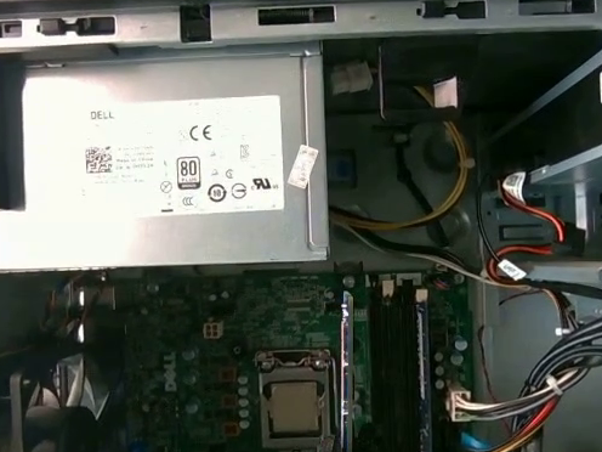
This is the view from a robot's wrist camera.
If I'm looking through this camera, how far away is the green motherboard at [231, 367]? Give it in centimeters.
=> 31.8 cm
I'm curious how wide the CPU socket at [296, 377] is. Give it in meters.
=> 0.046 m
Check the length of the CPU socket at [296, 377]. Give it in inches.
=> 2.6 in
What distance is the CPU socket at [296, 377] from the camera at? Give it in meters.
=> 0.316 m
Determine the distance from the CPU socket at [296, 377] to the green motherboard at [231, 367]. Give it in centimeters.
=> 4.4 cm
